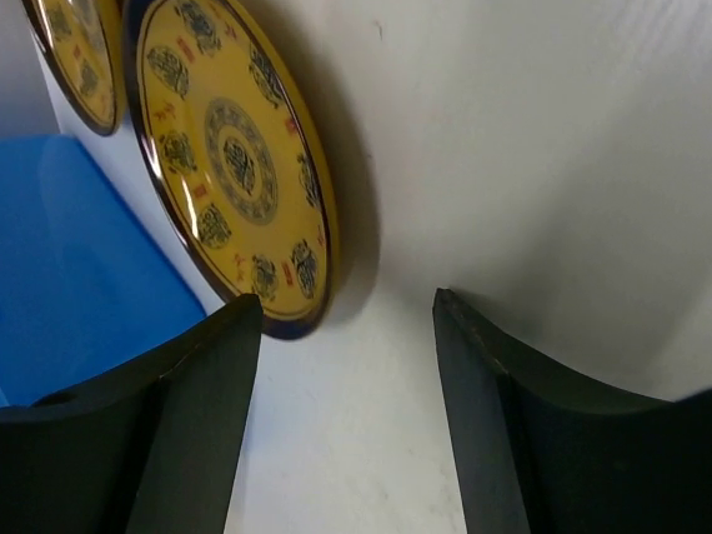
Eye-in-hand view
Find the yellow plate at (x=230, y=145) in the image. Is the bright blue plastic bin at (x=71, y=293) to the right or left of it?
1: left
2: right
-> 1
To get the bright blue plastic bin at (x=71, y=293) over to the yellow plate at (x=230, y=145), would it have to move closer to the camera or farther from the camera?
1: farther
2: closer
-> 2
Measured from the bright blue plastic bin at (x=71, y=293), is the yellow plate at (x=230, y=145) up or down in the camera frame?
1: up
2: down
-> 1
